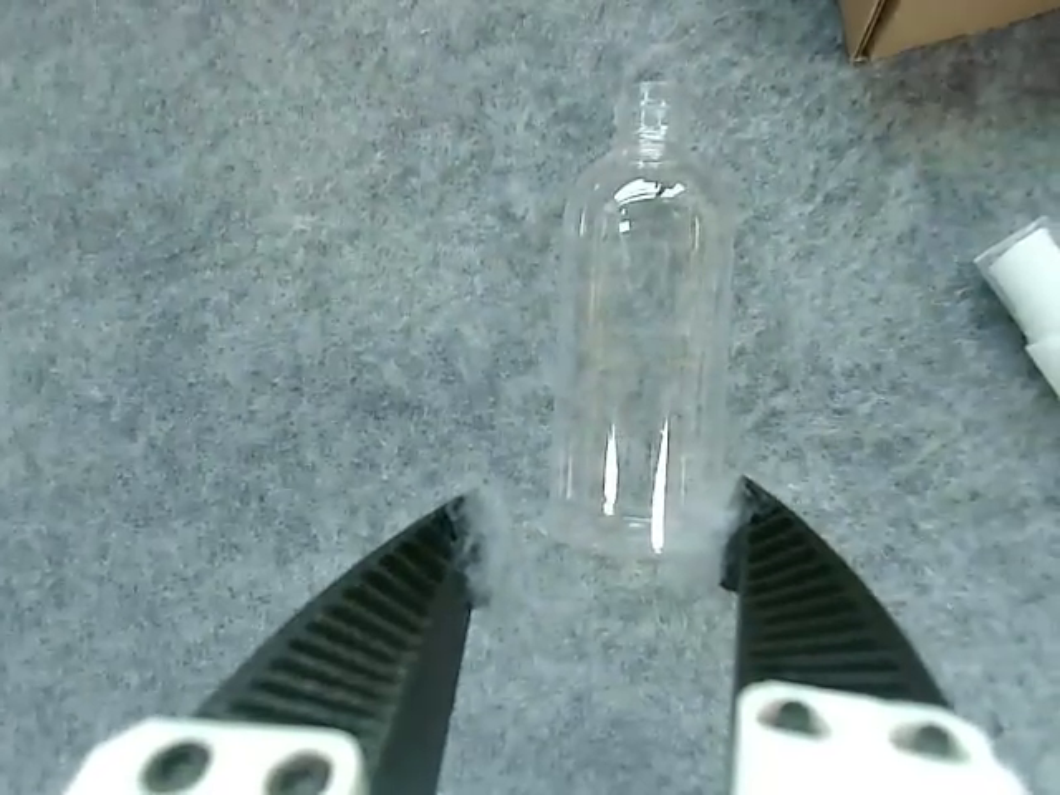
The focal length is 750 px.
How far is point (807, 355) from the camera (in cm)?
19.3
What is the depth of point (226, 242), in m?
0.229
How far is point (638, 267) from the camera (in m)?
0.202
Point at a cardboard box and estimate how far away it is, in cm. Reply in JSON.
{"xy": [881, 28], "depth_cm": 17.2}
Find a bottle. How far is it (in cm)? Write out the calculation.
Pixel: (641, 487)
Edges: (640, 555), (654, 81)
Size in the image = sqrt((654 - 640)**2 + (555 - 81)**2) = 474 px
Actual size ~ 12.7 cm
Distance from the camera = focal length * actual size / size in the image = 750 * 12.7 / 474 = 20.1 cm
